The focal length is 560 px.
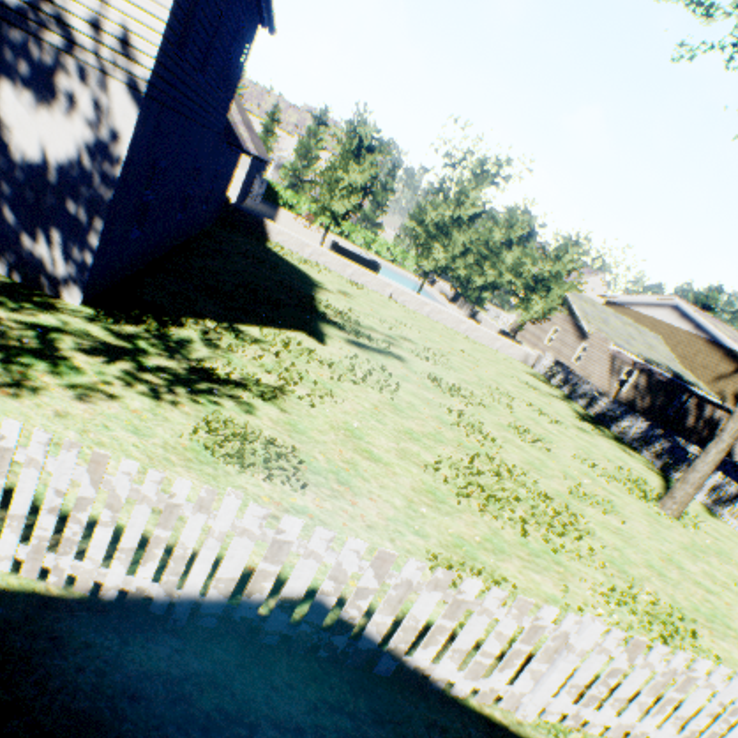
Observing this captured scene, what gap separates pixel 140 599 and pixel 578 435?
19.6m

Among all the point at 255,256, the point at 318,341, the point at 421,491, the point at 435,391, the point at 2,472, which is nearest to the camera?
the point at 2,472

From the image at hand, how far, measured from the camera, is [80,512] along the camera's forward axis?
3987 mm

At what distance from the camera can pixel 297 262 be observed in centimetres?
2829

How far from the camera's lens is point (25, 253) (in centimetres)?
943

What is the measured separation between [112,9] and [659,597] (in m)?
12.9

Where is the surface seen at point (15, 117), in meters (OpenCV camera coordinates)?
(-5.29, -3.70, 8.86)

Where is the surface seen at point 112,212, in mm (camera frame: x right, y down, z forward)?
(-4243, -2526, 9625)

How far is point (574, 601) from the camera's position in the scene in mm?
8193

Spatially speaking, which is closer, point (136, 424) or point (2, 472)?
point (2, 472)

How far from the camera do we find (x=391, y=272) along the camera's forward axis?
57.8 m

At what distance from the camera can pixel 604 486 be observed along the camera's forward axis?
1578 centimetres

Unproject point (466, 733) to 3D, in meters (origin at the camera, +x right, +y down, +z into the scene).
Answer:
(0.88, 3.27, 4.74)

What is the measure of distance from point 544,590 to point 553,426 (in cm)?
1318

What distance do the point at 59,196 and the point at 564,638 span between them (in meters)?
9.48

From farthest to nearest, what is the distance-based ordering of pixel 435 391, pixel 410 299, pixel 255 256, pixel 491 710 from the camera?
pixel 410 299 → pixel 255 256 → pixel 435 391 → pixel 491 710

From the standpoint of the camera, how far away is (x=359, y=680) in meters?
4.74

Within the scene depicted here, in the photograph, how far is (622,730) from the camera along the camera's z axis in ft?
17.9

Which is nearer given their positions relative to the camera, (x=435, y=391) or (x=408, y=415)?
(x=408, y=415)

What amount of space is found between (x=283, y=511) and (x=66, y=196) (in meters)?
6.32

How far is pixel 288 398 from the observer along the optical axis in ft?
34.3

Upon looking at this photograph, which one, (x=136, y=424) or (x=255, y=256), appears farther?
(x=255, y=256)

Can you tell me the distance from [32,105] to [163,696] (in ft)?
28.7
